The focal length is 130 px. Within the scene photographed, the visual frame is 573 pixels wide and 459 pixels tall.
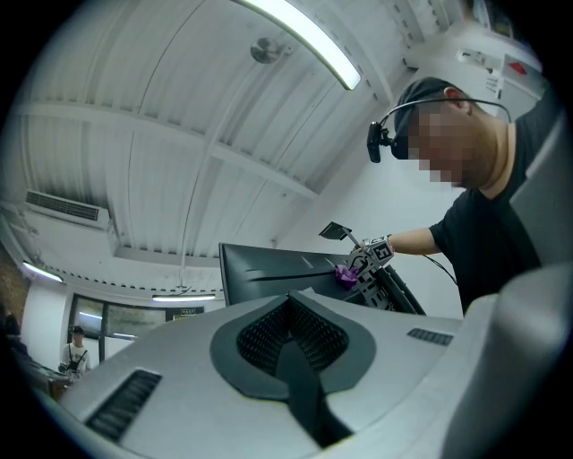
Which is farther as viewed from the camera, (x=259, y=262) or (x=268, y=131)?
(x=268, y=131)

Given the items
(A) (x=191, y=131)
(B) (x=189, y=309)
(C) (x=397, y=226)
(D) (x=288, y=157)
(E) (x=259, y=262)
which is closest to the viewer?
(E) (x=259, y=262)

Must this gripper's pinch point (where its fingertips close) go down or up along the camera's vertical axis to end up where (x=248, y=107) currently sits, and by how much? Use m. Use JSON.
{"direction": "up", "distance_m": 1.165}

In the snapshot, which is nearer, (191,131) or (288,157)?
(191,131)

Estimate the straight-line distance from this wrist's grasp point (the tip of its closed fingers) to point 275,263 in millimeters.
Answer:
289

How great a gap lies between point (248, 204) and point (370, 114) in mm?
2159

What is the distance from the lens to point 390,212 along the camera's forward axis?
121.6 centimetres

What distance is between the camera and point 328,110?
4.018 feet

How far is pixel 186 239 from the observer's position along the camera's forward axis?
1661mm

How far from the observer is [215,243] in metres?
2.01

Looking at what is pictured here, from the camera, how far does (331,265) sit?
0.56 m

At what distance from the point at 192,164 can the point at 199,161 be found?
7.4cm

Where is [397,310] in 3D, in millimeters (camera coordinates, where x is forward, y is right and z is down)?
(397, 437, 330)

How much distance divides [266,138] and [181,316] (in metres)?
4.12

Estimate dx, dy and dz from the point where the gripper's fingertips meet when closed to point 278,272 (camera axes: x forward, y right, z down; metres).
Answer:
(0.251, -0.034, 0.069)

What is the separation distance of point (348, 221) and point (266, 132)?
1.36 m

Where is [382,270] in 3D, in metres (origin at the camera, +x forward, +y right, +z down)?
(0.480, 0.393, 0.177)

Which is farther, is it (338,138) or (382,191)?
(338,138)

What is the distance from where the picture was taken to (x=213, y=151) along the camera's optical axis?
3.356 ft

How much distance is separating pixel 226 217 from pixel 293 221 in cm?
102.3

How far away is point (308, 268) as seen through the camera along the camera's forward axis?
452 mm

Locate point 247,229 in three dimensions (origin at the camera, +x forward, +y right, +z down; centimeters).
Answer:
(207.1, -64.2, 1.8)

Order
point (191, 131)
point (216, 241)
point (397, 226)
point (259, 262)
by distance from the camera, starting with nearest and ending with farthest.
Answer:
point (259, 262)
point (191, 131)
point (397, 226)
point (216, 241)

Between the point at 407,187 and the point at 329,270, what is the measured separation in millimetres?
1359

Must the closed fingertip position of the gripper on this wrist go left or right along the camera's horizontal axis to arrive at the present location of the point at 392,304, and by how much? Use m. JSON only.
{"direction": "right", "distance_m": 0.401}

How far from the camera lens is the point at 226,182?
1418 mm

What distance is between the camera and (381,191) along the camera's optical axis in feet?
4.25
